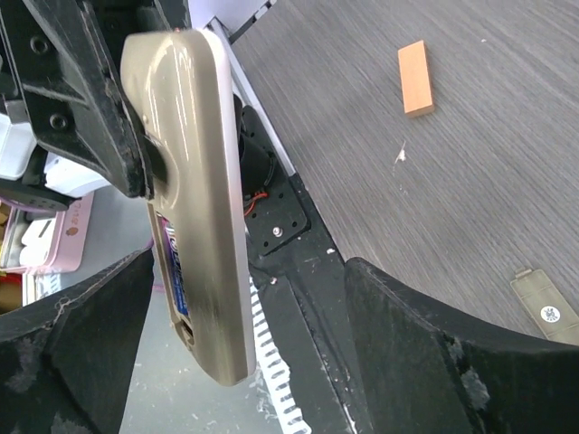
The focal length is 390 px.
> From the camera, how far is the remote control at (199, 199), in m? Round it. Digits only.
0.12
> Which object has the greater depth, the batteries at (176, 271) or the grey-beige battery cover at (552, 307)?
grey-beige battery cover
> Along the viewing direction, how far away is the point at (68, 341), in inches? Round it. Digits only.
3
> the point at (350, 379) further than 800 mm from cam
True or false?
false
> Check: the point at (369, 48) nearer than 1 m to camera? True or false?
true
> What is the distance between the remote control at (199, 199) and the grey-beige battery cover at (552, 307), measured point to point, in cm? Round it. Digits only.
29
